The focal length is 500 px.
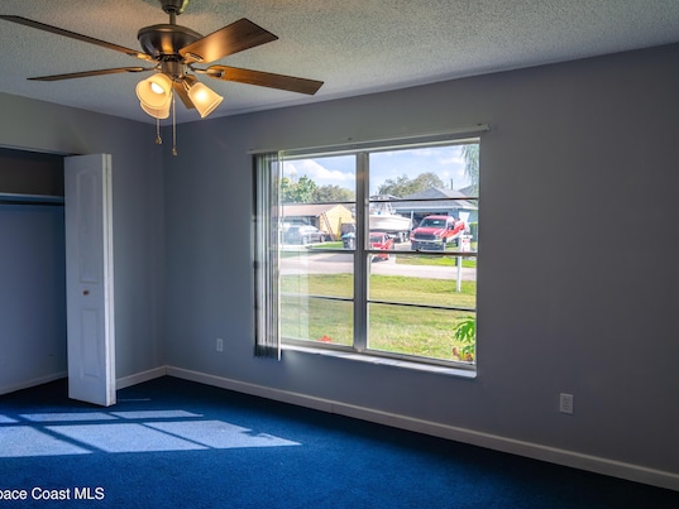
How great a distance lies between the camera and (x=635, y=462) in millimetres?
2937

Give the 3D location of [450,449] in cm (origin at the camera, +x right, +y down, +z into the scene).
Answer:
(74, 130, 337)

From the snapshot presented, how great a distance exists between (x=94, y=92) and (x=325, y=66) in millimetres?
1885

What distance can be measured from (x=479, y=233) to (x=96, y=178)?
121 inches

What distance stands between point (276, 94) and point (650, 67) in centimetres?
246

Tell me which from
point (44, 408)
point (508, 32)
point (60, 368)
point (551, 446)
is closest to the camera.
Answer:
point (508, 32)

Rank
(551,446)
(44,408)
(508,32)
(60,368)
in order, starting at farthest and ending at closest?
(60,368) > (44,408) > (551,446) > (508,32)

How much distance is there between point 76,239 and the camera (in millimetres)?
4259

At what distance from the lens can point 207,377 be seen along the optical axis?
15.6ft

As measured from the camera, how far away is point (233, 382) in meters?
4.58

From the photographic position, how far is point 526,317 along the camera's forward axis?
10.6 ft

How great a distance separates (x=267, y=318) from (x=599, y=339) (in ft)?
8.33

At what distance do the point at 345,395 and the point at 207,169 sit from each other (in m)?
2.39

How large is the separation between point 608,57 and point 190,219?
3.64 meters

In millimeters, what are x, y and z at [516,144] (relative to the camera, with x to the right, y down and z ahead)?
(1140, -709, 3227)

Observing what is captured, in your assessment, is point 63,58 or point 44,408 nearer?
point 63,58

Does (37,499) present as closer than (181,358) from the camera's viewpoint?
Yes

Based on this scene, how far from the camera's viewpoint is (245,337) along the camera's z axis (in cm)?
449

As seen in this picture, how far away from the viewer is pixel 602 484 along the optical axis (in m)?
2.90

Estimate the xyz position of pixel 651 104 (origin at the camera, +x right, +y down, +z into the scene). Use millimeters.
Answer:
(1761, -849, 2821)

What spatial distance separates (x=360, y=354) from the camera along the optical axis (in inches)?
157

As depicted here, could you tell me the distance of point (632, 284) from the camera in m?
2.90

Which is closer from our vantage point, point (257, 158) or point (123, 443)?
point (123, 443)
